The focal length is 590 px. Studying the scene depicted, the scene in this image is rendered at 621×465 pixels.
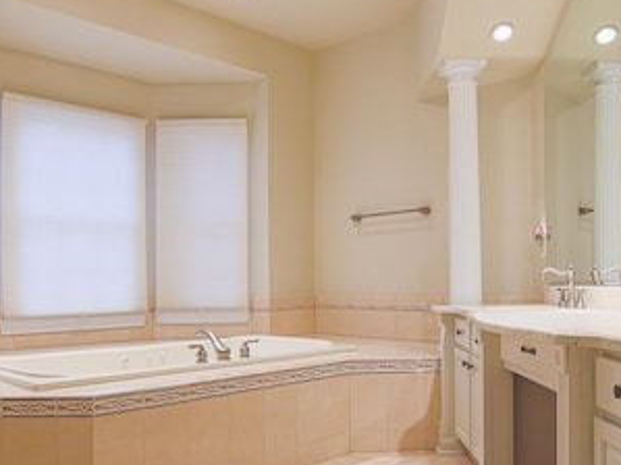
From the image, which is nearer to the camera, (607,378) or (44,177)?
(607,378)

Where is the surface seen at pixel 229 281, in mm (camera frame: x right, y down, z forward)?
(-542, 347, 4131)

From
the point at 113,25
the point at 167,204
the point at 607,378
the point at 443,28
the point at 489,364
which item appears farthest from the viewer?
the point at 167,204

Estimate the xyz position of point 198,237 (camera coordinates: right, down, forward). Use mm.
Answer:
(-755, 47, 4162)

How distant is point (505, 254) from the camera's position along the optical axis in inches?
131

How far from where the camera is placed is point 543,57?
2.99 m

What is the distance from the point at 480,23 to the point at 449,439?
2.10 metres

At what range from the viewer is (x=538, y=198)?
10.2 ft

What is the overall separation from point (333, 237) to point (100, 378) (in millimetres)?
2155

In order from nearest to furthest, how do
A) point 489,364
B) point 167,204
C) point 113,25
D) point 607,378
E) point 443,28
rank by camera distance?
point 607,378, point 489,364, point 443,28, point 113,25, point 167,204

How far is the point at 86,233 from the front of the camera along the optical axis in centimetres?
391

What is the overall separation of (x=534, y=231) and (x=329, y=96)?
1.92m

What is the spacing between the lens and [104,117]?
4.03m

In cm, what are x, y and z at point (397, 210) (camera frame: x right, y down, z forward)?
(59, -14, 384)

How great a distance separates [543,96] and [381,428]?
6.40 feet

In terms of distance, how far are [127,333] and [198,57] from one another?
6.04 feet

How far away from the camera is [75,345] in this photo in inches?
148

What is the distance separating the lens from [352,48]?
4.21 metres

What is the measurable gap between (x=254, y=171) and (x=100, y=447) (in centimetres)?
235

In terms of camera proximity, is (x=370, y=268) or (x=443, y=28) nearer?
(x=443, y=28)

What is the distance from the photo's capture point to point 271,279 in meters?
4.08

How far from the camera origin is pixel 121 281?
4007 millimetres
